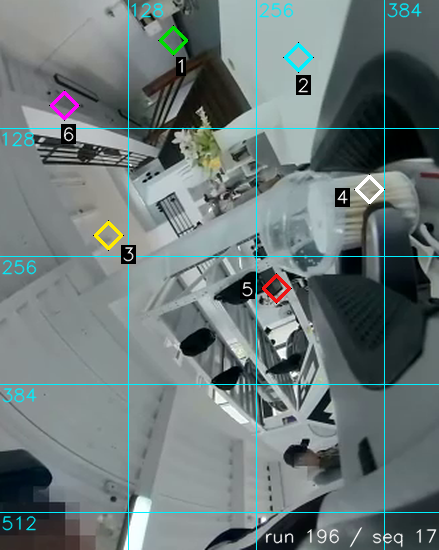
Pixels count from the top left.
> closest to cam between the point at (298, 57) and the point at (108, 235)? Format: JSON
{"estimate": "point at (298, 57)"}
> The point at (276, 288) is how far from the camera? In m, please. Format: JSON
{"estimate_m": 2.70}
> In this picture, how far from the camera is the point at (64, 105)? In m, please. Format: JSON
{"estimate_m": 2.09}
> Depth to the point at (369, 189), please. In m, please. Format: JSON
{"estimate_m": 0.11}
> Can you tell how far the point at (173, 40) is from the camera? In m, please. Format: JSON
{"estimate_m": 2.24}
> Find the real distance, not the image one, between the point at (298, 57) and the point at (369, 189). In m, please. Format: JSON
{"estimate_m": 0.40}
